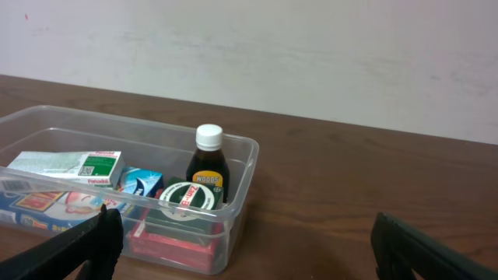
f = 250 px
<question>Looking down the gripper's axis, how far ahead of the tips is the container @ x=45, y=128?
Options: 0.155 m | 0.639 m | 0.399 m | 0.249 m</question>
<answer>0.249 m</answer>
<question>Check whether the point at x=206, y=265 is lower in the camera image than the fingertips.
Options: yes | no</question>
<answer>yes</answer>
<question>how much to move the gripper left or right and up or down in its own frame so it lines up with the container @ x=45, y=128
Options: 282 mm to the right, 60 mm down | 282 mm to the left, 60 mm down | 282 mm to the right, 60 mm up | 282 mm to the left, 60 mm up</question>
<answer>282 mm to the left, 60 mm down</answer>
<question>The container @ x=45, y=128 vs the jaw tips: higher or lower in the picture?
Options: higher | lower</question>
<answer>higher</answer>
